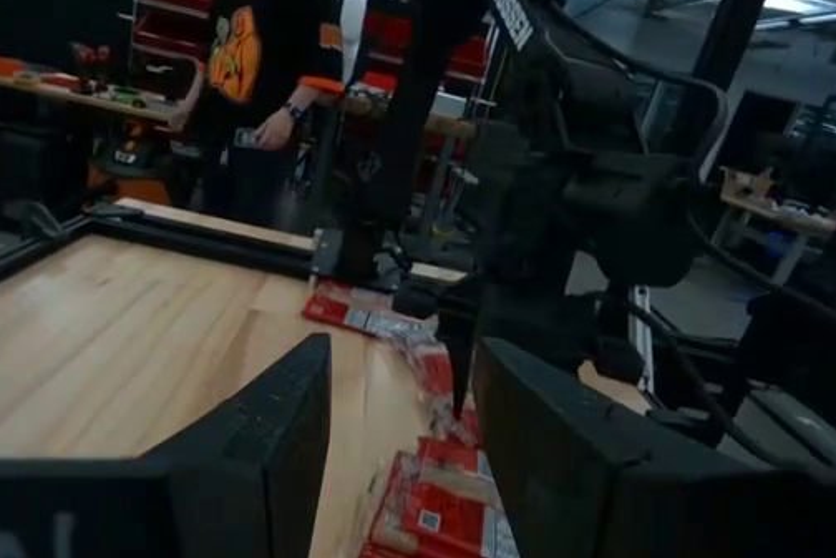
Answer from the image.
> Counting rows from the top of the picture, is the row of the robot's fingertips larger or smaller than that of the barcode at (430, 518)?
The row number is smaller for the robot's fingertips.
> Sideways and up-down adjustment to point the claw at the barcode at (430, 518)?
Before approaching the barcode at (430, 518), the arm must first move 32 millimetres right and 204 millimetres down.
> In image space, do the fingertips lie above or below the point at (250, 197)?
In the camera image, the fingertips are below the point at (250, 197).
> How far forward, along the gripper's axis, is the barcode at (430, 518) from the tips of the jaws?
The barcode at (430, 518) lies ahead of the gripper tips, along the gripper axis, by 164 millimetres.
